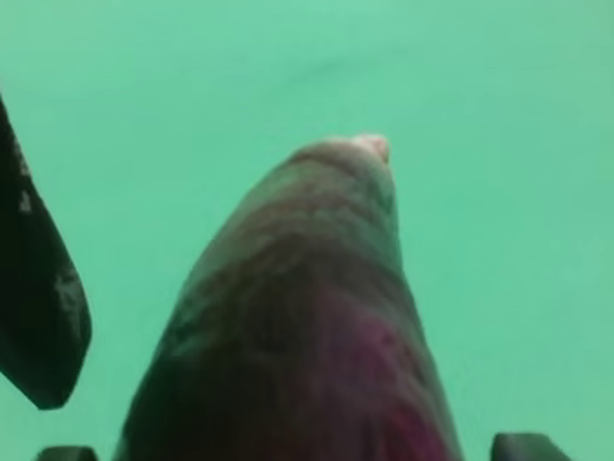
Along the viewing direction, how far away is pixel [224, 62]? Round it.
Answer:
0.45 m.
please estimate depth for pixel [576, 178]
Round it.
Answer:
0.42 m.
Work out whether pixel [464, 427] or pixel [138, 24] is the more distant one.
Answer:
Pixel [138, 24].
